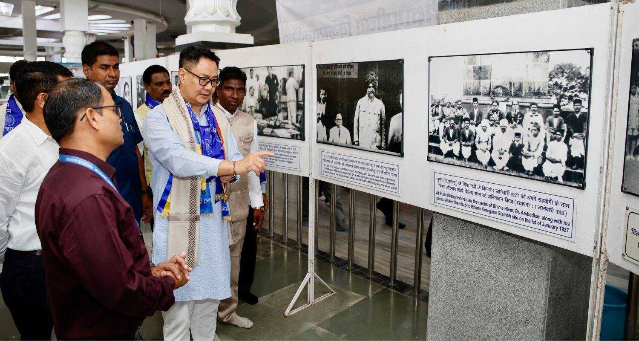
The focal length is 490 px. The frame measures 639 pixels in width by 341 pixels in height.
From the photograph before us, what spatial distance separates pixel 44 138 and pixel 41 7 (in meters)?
16.2

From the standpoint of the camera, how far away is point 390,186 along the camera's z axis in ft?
9.40

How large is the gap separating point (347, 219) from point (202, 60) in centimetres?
436

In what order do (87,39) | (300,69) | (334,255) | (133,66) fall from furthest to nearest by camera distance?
(87,39)
(133,66)
(334,255)
(300,69)

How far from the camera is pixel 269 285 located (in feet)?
13.9

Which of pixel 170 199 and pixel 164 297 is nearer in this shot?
pixel 164 297

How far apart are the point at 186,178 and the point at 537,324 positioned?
190 centimetres

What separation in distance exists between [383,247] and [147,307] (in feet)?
12.9

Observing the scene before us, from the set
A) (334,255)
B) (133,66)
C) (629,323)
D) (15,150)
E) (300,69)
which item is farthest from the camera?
(133,66)

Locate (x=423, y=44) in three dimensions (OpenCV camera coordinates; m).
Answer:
(0.54, -0.65, 2.52)

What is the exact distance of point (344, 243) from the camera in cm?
550

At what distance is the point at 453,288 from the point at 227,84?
208cm

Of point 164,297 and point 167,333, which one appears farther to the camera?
point 167,333

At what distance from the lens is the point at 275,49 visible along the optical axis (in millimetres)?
3576

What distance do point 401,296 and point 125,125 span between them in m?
2.53

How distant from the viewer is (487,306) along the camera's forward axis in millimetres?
2523

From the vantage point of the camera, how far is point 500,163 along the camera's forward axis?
2193mm

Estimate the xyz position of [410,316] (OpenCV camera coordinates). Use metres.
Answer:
(0.68, 1.09, 3.65)

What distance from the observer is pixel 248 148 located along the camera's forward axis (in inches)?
141

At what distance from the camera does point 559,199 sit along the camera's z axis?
6.54 ft

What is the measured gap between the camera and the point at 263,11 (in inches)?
596

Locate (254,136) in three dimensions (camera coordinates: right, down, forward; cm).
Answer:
(-48, -25, 357)

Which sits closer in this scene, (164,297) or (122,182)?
(164,297)
